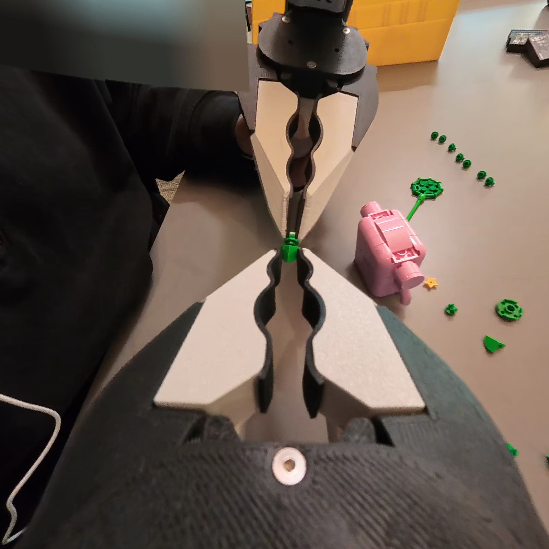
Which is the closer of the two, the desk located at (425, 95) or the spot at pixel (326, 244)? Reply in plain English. The spot at pixel (326, 244) is in front.
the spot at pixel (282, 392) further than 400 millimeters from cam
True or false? false
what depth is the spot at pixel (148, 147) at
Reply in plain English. That's 349 millimeters.
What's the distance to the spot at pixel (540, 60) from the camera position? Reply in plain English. 342 millimeters, roughly.
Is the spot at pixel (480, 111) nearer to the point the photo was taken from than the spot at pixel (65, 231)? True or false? false
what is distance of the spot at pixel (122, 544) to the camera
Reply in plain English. I'd estimate 43 millimeters.
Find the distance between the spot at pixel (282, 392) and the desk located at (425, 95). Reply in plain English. ~416 millimeters
